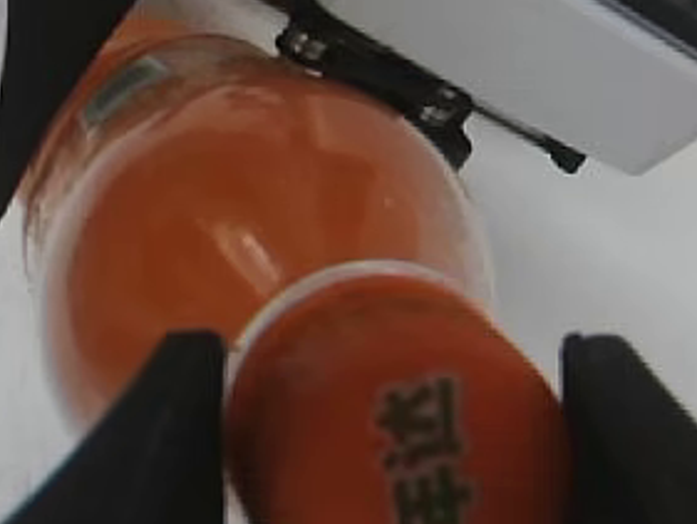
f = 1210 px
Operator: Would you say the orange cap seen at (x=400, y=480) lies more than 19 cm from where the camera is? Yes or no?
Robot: No.
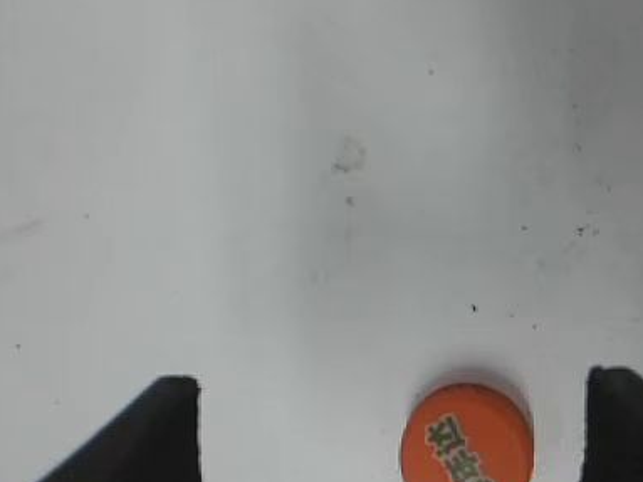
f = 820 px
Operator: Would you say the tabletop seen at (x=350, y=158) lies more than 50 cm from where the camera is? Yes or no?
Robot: No.
